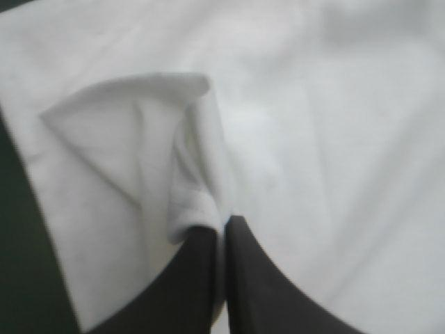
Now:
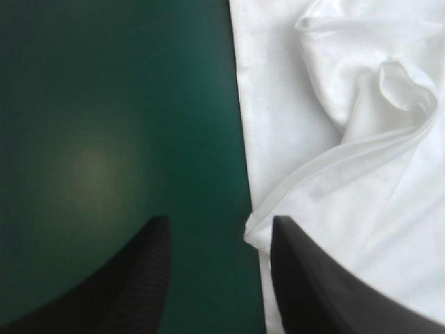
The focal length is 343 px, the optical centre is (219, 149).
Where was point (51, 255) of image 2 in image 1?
out of view
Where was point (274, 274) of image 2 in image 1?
on the gripper
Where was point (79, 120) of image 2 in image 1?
out of view
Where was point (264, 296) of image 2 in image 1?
out of view
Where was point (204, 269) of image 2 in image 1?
out of view
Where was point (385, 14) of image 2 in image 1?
[206, 51]
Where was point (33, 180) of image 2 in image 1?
out of view
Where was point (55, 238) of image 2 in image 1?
out of view
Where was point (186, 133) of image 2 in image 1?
out of view
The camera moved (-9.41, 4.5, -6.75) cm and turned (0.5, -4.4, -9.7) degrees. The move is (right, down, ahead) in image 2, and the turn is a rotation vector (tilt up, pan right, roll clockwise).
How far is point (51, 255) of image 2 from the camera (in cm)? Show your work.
Same point in image 1: out of view, so can't triangulate
Depth ≈ 26.1 cm
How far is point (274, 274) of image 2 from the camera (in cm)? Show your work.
Same point in image 1: it moves with the camera, so can't triangulate
Depth ≈ 11.2 cm
